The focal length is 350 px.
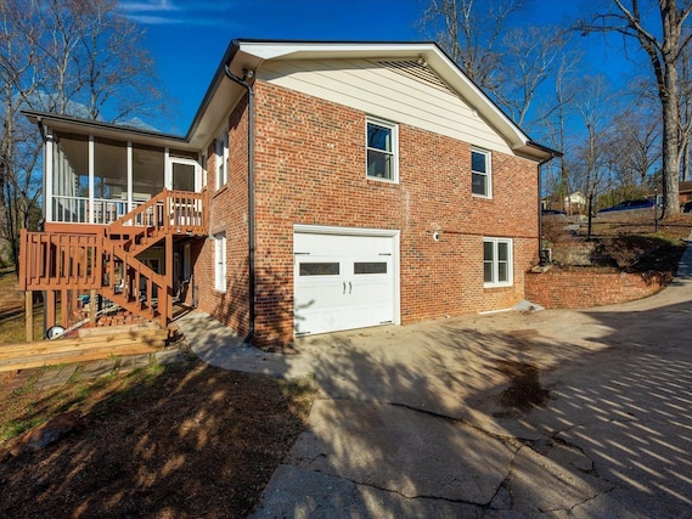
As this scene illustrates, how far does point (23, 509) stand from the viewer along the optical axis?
8.30 ft

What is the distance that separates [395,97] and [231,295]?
6265mm

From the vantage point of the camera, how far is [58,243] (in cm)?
745

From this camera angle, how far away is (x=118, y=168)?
14.6 m

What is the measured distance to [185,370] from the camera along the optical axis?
5.50m

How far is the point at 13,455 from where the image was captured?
10.5ft

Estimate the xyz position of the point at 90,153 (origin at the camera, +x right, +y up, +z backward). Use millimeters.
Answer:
(-7393, 3069, -10148)

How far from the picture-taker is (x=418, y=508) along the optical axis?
8.51 ft

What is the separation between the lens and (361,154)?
8035 mm

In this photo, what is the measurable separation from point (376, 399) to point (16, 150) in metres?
28.6

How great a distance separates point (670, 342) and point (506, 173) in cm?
681

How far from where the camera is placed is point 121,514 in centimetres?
246

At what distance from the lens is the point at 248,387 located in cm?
473

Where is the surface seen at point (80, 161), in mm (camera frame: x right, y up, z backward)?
(-10141, 3777, -13413)

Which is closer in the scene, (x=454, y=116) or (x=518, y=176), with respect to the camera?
(x=454, y=116)

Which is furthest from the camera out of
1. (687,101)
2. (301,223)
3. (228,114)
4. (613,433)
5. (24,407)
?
(687,101)

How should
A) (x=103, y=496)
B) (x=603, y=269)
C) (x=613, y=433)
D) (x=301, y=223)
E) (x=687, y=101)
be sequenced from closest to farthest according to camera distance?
(x=103, y=496)
(x=613, y=433)
(x=301, y=223)
(x=603, y=269)
(x=687, y=101)

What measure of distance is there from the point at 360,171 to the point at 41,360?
6941mm

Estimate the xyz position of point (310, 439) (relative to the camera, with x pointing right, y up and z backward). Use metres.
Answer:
(-0.36, -1.81, -3.52)

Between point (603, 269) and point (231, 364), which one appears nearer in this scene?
point (231, 364)

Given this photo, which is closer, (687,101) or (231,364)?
(231,364)

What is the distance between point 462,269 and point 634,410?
616 cm

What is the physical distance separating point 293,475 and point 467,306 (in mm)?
8109
